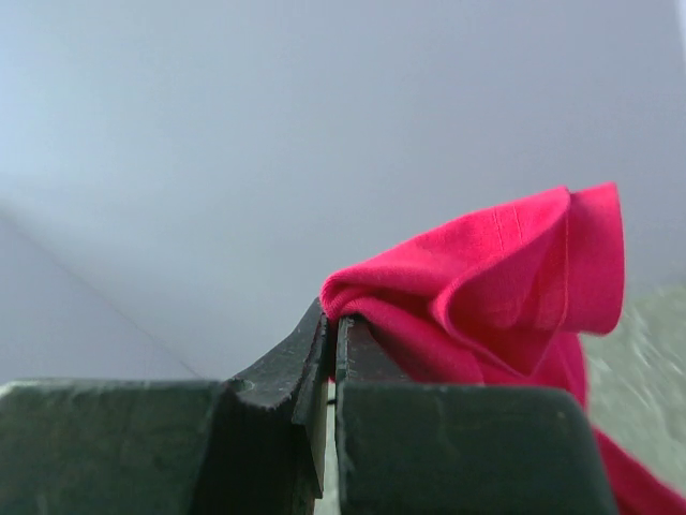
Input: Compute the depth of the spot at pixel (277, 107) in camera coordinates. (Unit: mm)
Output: 669
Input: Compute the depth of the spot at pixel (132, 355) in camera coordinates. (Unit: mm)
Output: 1025
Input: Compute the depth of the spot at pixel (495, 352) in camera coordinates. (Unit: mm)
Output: 144
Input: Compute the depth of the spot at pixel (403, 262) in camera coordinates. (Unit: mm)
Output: 134
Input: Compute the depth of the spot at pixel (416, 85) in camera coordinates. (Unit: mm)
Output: 625
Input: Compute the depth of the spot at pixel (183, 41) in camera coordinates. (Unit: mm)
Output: 619
